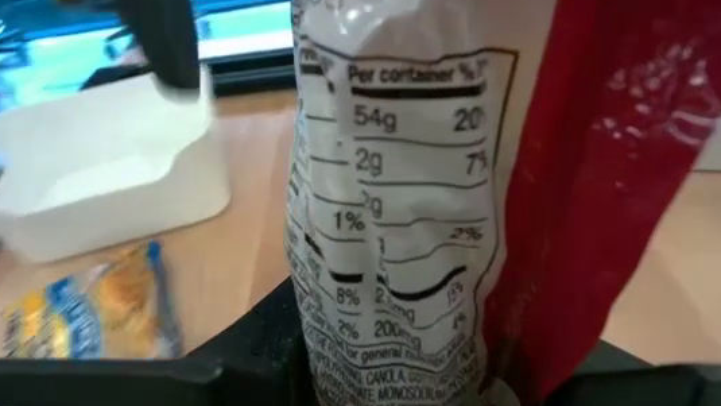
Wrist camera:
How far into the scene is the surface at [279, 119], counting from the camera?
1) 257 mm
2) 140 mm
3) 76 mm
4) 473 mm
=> 4
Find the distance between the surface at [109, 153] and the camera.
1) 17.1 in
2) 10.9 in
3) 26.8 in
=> 1
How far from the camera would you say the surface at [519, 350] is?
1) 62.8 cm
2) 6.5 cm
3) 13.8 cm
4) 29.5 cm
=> 2
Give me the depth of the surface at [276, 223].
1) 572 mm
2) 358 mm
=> 2
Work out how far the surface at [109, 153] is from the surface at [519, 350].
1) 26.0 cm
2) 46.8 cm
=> 2
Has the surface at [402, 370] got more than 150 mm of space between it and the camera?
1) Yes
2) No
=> 2
